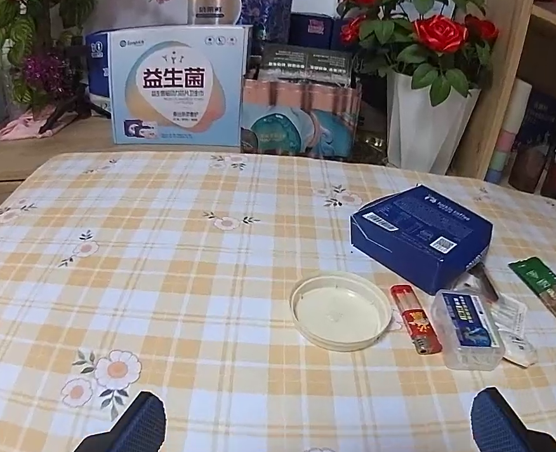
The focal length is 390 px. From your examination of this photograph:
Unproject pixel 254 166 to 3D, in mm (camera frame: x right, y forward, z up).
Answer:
(-38, 608, 94)

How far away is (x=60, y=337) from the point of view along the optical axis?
0.295 metres

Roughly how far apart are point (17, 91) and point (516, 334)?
112.8 cm

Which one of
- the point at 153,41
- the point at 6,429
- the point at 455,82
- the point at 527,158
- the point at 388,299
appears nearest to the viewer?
the point at 6,429

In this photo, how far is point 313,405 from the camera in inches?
10.31

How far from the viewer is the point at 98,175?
22.17 inches

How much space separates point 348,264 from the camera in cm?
41.2

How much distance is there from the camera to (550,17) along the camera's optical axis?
476 mm

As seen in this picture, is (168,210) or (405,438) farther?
(168,210)

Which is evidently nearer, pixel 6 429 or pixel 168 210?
pixel 6 429

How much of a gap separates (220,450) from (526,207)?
0.642m

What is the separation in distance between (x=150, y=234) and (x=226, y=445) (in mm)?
270

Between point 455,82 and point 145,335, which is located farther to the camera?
point 455,82

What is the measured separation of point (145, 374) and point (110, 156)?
18.23 inches

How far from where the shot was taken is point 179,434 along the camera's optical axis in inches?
9.23

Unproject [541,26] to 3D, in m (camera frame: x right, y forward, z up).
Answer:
(0.510, 0.583, 0.431)

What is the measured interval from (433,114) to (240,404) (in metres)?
0.571

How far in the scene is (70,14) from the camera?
2.723 feet

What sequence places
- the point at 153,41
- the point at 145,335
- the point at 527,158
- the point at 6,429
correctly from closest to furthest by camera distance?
the point at 6,429 < the point at 145,335 < the point at 153,41 < the point at 527,158

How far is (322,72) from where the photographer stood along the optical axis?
0.731 metres

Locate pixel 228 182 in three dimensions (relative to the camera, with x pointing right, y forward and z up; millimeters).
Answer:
(-70, 555, 63)

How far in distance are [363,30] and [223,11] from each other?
0.316 meters

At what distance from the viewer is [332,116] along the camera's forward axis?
2.083ft
